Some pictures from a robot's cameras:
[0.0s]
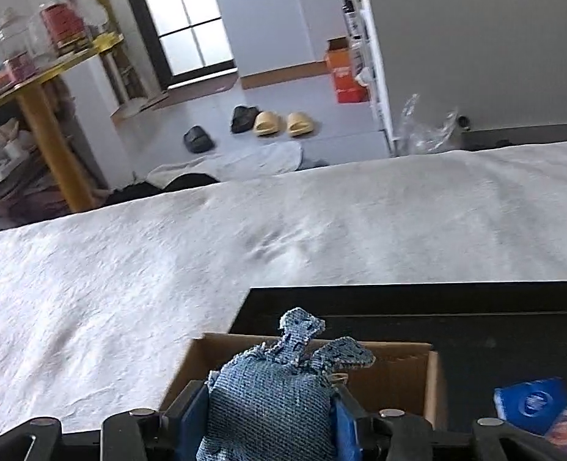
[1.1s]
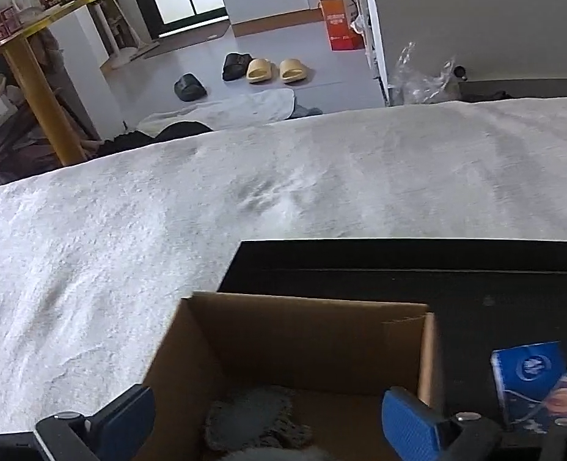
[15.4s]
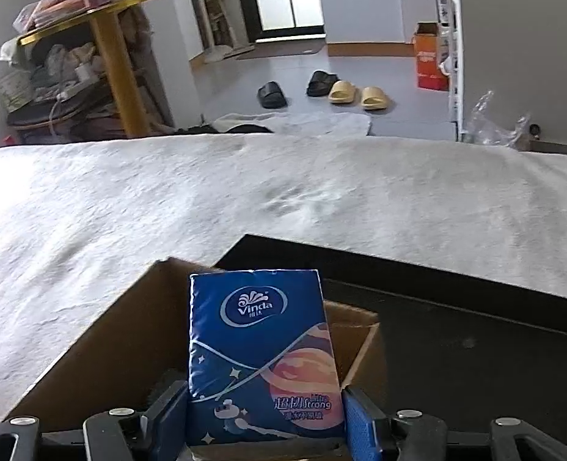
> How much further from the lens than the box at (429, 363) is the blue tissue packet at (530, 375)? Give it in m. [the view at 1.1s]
0.06 m
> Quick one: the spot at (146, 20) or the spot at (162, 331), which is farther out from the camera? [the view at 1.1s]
The spot at (146, 20)
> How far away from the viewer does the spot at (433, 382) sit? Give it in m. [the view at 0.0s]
0.21 m
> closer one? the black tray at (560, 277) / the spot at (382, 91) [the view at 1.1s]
The black tray at (560, 277)
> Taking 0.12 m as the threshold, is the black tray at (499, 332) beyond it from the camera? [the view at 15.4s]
Yes
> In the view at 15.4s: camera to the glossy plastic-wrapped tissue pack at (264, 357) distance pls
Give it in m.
0.12 m
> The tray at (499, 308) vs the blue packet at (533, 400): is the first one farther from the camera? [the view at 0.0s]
Yes
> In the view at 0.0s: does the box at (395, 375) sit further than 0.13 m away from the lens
Yes
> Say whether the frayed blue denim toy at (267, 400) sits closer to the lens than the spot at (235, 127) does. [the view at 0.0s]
Yes
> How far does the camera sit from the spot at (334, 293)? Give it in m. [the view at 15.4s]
0.37 m
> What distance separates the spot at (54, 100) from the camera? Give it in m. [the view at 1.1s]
1.07 m
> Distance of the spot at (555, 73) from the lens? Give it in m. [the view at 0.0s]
1.30 m
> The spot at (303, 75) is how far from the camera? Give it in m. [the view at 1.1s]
1.82 m
